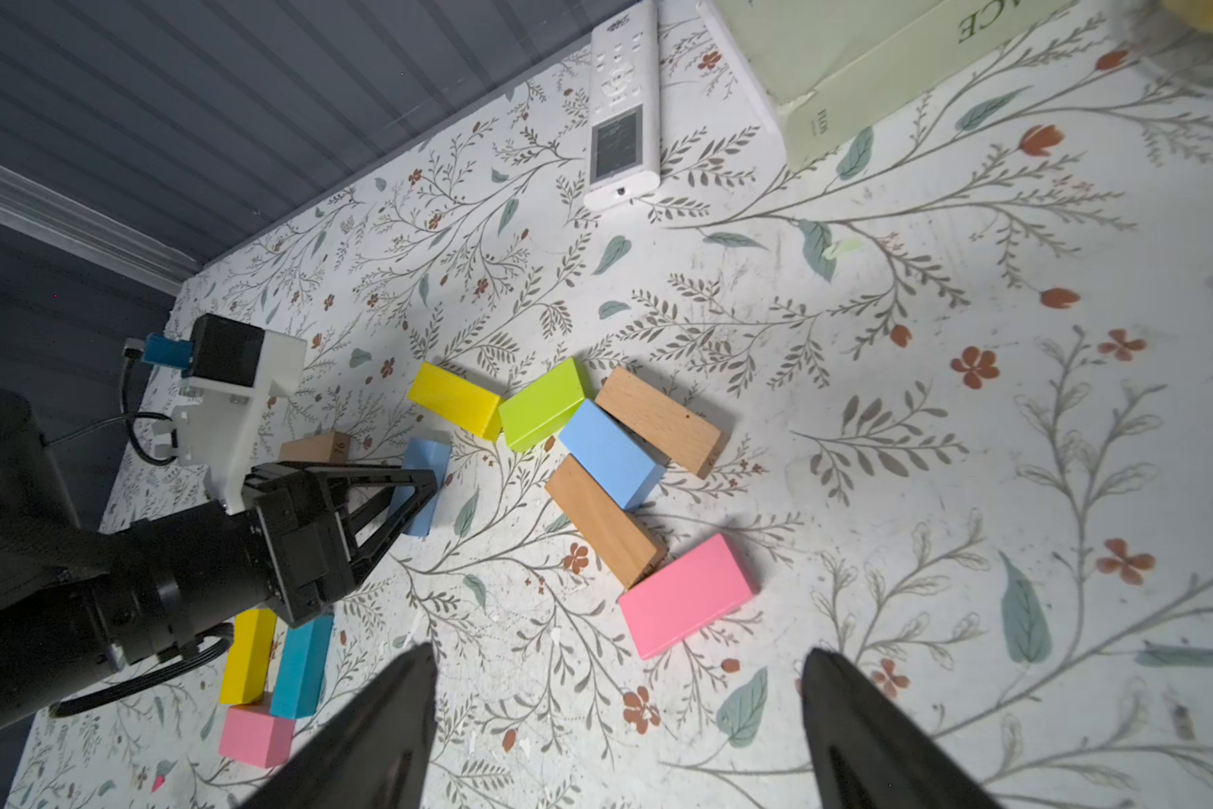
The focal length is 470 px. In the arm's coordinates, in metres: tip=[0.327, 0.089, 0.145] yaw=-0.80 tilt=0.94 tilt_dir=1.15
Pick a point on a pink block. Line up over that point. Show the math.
Pink block: at (697, 587)
Where the gripper would land: (764, 644)
Error right in the picture ~ -0.025 m
Error up in the picture ~ 0.022 m
Picture right, in the arm's axes = (cos(yaw), sin(yaw)) = (cos(-0.80), sin(-0.80)) = (0.697, -0.717)
Picture up, in the arm's axes = (-sin(yaw), cos(yaw)) = (0.717, 0.697)
Move = error right * picture right + error up * picture up = -0.025 * (0.697, -0.717) + 0.022 * (0.717, 0.697) = (-0.002, 0.033) m
Target = tip + move = (0.327, 0.089) + (-0.002, 0.033) = (0.325, 0.122) m
Length of the move = sqrt((-0.002)**2 + 0.033**2) = 0.033 m
Lined up to begin with (within 0.02 m)? 0.033 >= 0.02, so no
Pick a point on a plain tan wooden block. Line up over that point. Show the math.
Plain tan wooden block: at (688, 440)
Where the gripper would land: (764, 644)
Error right in the picture ~ -0.026 m
Error up in the picture ~ 0.088 m
Picture right, in the arm's axes = (cos(yaw), sin(yaw)) = (cos(-0.80), sin(-0.80)) = (0.697, -0.717)
Picture up, in the arm's axes = (-sin(yaw), cos(yaw)) = (0.717, 0.697)
Move = error right * picture right + error up * picture up = -0.026 * (0.697, -0.717) + 0.088 * (0.717, 0.697) = (0.045, 0.080) m
Target = tip + move = (0.327, 0.089) + (0.045, 0.080) = (0.372, 0.169) m
Length of the move = sqrt(0.045**2 + 0.080**2) = 0.092 m
Lined up to begin with (within 0.02 m)? 0.092 >= 0.02, so no
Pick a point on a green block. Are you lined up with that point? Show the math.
Green block: at (535, 413)
Where the gripper would land: (764, 644)
Error right in the picture ~ -0.123 m
Error up in the picture ~ 0.118 m
Picture right, in the arm's axes = (cos(yaw), sin(yaw)) = (cos(-0.80), sin(-0.80)) = (0.697, -0.717)
Picture up, in the arm's axes = (-sin(yaw), cos(yaw)) = (0.717, 0.697)
Move = error right * picture right + error up * picture up = -0.123 * (0.697, -0.717) + 0.118 * (0.717, 0.697) = (-0.001, 0.170) m
Target = tip + move = (0.327, 0.089) + (-0.001, 0.170) = (0.326, 0.259) m
Length of the move = sqrt((-0.001)**2 + 0.170**2) = 0.170 m
Lined up (within 0.02 m)? 0.170 >= 0.02, so no
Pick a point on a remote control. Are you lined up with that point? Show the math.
Remote control: at (623, 44)
Where the gripper would land: (764, 644)
Error right in the picture ~ -0.056 m
Error up in the picture ~ 0.371 m
Picture right, in the arm's axes = (cos(yaw), sin(yaw)) = (cos(-0.80), sin(-0.80)) = (0.697, -0.717)
Picture up, in the arm's axes = (-sin(yaw), cos(yaw)) = (0.717, 0.697)
Move = error right * picture right + error up * picture up = -0.056 * (0.697, -0.717) + 0.371 * (0.717, 0.697) = (0.227, 0.299) m
Target = tip + move = (0.327, 0.089) + (0.227, 0.299) = (0.554, 0.388) m
Length of the move = sqrt(0.227**2 + 0.299**2) = 0.375 m
Lined up (within 0.02 m)? 0.375 >= 0.02, so no
